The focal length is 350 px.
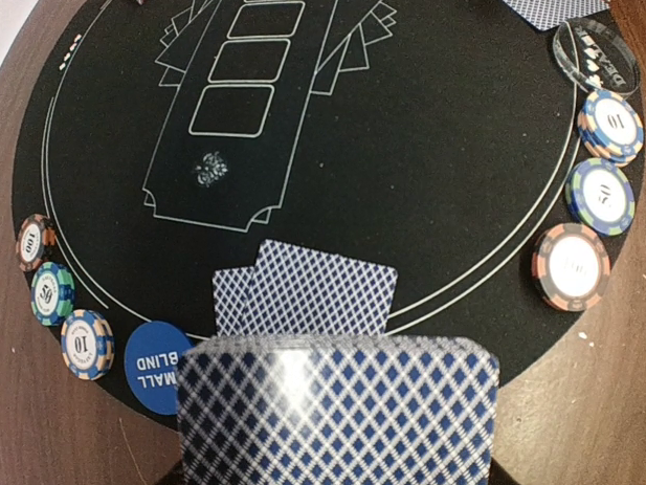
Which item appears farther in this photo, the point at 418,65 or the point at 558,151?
the point at 418,65

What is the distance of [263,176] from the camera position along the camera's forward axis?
171 millimetres

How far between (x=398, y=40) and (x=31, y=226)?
0.866 ft

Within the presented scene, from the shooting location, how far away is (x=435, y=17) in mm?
174

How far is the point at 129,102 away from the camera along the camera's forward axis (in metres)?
0.201

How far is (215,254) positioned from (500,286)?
0.442 feet

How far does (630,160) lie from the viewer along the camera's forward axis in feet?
0.450

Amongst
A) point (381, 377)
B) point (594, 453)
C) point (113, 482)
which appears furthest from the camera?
point (113, 482)

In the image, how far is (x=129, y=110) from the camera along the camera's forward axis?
19.9 cm

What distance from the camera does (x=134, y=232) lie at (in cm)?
17.9

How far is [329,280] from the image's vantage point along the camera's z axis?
0.502 feet

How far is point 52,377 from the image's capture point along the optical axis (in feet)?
0.583

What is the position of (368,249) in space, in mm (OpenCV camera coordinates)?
(20, 3, 155)

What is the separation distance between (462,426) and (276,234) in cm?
12.3

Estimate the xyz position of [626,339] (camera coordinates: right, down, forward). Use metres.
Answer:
(0.151, 0.047, 0.125)

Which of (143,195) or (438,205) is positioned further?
(143,195)

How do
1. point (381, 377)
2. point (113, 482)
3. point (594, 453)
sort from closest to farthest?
point (381, 377) → point (594, 453) → point (113, 482)

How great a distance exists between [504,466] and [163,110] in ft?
0.882

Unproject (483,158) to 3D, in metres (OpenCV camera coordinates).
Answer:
(0.076, -0.040, 0.153)

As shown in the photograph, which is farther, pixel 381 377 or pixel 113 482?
pixel 113 482

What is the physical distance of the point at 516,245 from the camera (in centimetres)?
14.3

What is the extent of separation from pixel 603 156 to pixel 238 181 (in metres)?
0.190

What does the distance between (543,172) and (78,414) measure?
0.302 m
